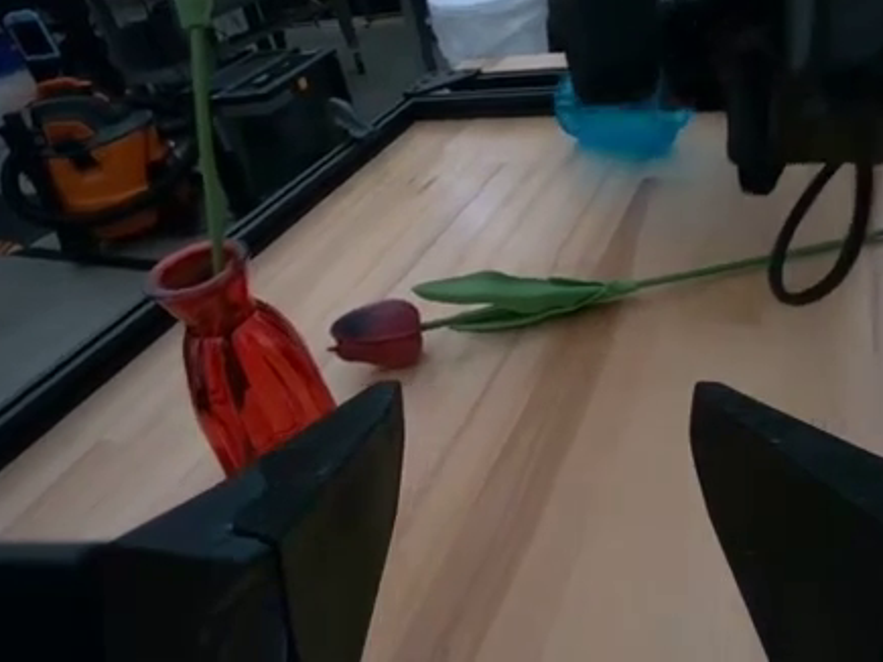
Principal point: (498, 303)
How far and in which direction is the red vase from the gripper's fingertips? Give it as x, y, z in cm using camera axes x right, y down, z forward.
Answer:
(-10.5, 0.6, 13.1)
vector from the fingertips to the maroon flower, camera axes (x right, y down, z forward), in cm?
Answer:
(-6.5, -0.6, 21.1)
